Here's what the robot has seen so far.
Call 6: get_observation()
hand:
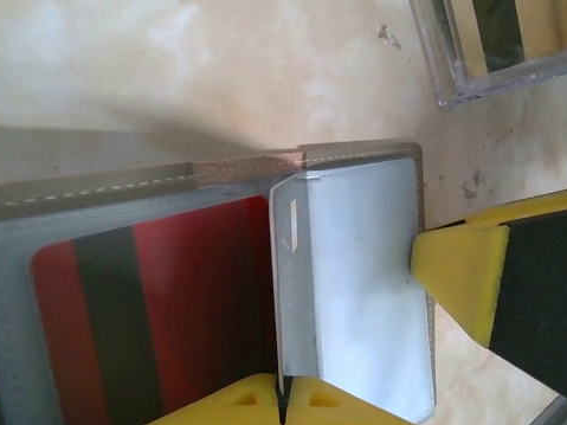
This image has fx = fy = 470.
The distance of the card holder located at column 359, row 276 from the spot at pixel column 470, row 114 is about ten centimetres.
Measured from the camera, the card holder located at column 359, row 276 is fourteen centimetres away.
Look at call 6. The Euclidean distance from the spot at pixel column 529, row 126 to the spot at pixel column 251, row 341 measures twenty centimetres.
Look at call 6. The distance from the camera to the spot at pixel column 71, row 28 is nine centimetres.
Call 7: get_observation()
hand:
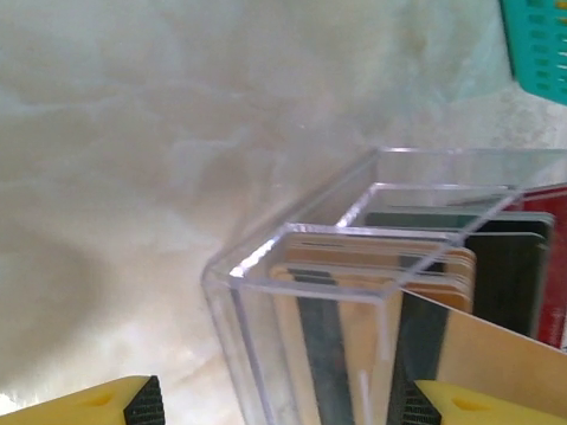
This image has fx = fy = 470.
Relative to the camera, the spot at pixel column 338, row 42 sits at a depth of fifteen centimetres.
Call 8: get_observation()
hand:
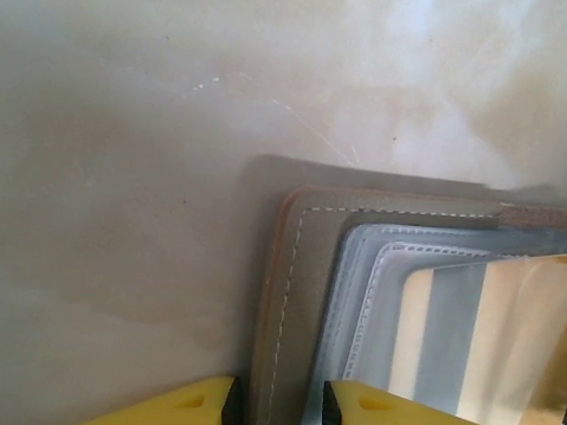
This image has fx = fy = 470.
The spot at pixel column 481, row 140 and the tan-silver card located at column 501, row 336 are five centimetres apart.
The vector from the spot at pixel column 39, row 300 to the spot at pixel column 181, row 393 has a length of three centimetres.
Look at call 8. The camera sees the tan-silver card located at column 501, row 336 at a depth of eleven centimetres.
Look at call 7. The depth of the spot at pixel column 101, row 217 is ten centimetres.
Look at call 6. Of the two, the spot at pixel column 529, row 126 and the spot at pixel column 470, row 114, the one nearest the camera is the spot at pixel column 470, row 114.
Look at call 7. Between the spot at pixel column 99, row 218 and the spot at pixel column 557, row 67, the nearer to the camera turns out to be the spot at pixel column 99, row 218.
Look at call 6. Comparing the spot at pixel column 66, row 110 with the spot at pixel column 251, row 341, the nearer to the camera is the spot at pixel column 66, row 110.
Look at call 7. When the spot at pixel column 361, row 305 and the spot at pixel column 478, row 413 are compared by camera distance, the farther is the spot at pixel column 361, row 305.
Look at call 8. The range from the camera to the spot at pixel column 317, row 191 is eight centimetres.
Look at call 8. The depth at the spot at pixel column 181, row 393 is eight centimetres.
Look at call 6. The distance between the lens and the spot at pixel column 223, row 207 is eleven centimetres.
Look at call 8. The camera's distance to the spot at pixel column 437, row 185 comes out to ten centimetres.
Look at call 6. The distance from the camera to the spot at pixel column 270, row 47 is twelve centimetres.
